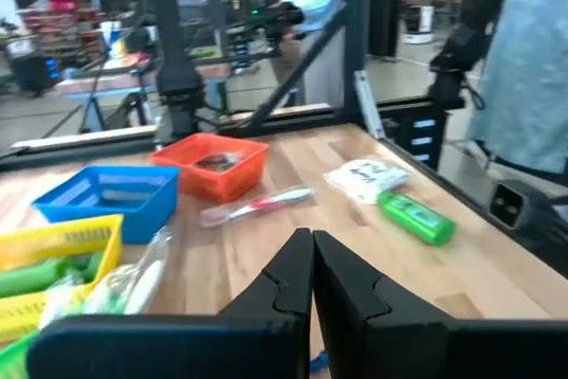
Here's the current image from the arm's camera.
The overall length of the green bottle seen at x=415, y=216 works out to 0.096 m.
Of the two, the blue basket seen at x=132, y=192 and the green bottle seen at x=415, y=216, the one nearest the camera is the green bottle.
The green basket seen at x=5, y=364 lies at roughly 0.223 m from the camera.
